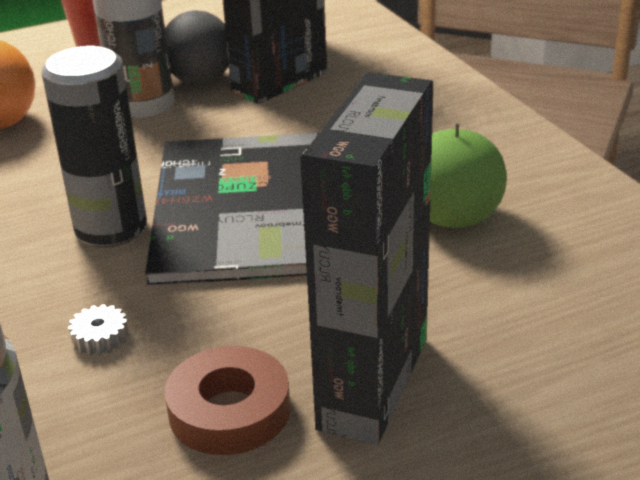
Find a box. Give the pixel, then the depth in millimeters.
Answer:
(368, 251), 496 millimeters

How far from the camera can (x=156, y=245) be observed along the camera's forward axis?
0.72 metres

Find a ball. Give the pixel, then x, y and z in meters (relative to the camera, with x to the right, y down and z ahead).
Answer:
(197,47), at (-0.108, -0.169, 0.910)

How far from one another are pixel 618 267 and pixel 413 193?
0.22 metres

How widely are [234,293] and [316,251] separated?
0.19 meters

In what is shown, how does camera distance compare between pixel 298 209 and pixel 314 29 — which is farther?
pixel 314 29

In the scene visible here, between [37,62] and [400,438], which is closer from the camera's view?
[400,438]

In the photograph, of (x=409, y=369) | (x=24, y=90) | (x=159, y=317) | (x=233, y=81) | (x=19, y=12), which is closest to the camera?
(x=409, y=369)

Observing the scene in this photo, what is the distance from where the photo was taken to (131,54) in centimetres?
87.2

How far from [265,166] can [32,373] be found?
0.856 ft

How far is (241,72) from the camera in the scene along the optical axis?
0.91 m

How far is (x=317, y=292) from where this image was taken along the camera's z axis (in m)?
0.52

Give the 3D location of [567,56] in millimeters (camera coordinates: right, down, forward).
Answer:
(700, -519, 2932)

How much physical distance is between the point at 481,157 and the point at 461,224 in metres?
0.05

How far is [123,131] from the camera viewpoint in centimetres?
69.7

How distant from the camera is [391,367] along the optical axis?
564mm

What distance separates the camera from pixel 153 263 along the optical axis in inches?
27.66

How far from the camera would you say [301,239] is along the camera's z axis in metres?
0.72

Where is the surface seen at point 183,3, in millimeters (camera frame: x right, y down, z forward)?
(-148, -257, 1126)
